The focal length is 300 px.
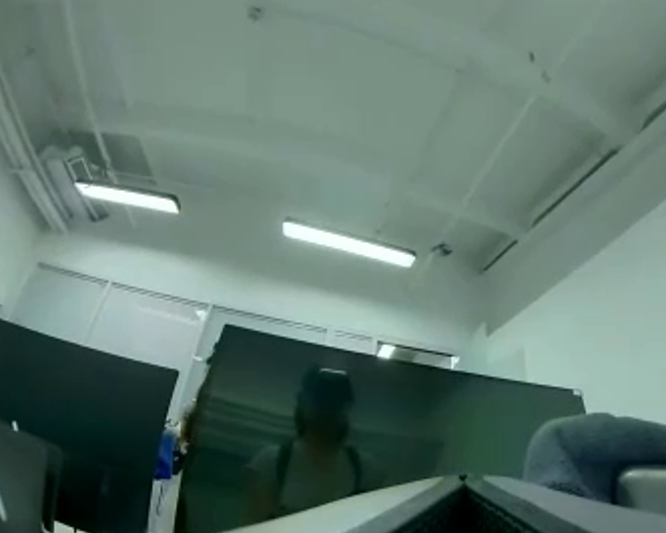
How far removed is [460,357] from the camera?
2829 millimetres

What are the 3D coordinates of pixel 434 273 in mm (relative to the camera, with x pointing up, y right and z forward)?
(-63, 1240, 3677)

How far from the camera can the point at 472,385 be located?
393 mm

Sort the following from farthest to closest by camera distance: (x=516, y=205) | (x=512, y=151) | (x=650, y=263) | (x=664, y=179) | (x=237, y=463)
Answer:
(x=516, y=205), (x=512, y=151), (x=664, y=179), (x=650, y=263), (x=237, y=463)

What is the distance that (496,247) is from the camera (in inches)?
136.07

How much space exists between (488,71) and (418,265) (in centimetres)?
230.6

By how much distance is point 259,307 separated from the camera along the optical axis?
125.54 inches

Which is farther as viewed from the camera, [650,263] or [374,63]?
[374,63]

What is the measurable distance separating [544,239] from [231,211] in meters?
3.542

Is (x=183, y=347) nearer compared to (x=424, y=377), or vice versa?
(x=424, y=377)

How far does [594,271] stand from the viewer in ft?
5.283

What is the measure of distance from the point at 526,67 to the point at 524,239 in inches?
73.29

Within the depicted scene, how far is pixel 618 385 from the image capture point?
43.96 inches

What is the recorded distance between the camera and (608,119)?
5.311ft

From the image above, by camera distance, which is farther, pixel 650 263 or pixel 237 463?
pixel 650 263

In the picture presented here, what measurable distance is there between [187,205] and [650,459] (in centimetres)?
425.7

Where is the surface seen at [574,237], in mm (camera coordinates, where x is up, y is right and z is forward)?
(373, 2138, 2196)

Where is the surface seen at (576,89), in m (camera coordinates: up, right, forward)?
(1.465, 1.632, 1.678)

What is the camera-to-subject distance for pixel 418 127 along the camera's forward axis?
2537mm

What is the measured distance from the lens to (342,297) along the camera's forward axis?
3348 mm

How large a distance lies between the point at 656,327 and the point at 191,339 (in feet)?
12.052

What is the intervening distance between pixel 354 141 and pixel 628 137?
2375 millimetres

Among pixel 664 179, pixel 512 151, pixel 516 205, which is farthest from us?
pixel 516 205
